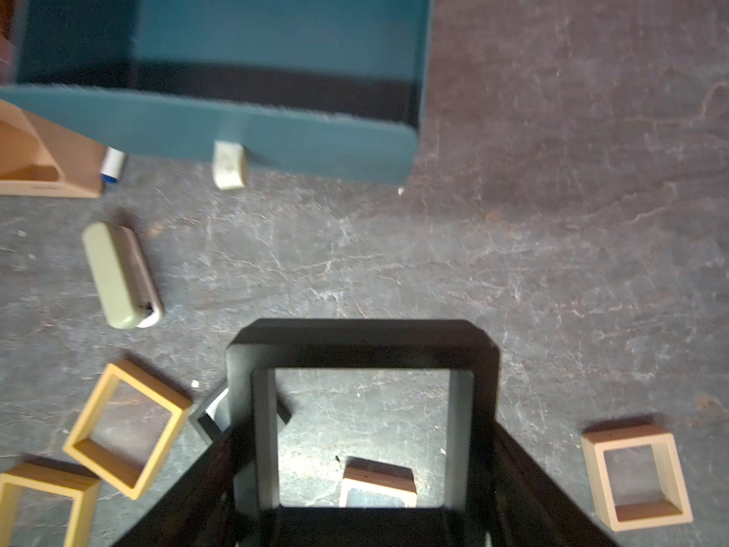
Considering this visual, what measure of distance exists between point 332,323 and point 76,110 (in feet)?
0.511

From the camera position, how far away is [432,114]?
333mm

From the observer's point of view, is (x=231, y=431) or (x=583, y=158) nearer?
(x=231, y=431)

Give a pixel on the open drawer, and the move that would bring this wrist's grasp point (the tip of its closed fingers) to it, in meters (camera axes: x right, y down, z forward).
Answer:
(212, 127), offset (-0.068, -0.111, 0.041)

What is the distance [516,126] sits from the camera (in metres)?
0.329

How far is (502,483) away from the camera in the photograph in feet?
0.265

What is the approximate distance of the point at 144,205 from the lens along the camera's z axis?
1.102 feet

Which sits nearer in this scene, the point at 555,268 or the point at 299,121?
the point at 299,121

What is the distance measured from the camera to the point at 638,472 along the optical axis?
295mm

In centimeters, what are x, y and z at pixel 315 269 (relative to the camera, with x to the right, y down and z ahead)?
(-5.2, -0.4, 32.4)

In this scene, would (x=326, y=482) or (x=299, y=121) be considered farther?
(x=326, y=482)

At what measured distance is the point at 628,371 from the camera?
0.998 ft

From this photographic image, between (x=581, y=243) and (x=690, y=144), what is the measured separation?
151 millimetres

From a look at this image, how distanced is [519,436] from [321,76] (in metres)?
0.335

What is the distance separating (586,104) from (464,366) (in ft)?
1.245

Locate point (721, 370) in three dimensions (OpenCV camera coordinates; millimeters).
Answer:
(342, 87, 302)

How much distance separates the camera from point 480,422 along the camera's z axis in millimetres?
81

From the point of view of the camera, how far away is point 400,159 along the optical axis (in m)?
0.146

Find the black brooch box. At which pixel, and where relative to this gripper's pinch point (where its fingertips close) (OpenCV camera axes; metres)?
(361,345), offset (0.000, -0.032, -0.020)
